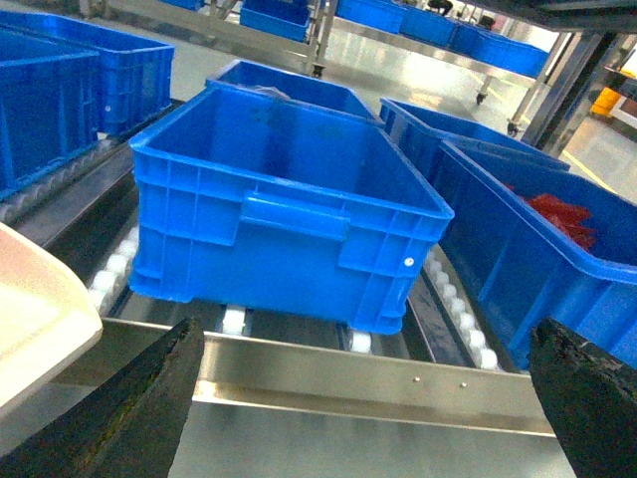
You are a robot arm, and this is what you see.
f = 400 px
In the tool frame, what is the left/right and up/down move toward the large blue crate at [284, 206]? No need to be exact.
Move 2 inches to the left and 3 inches down.
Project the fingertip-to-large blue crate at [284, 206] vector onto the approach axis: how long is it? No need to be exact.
I'd say 10 inches.
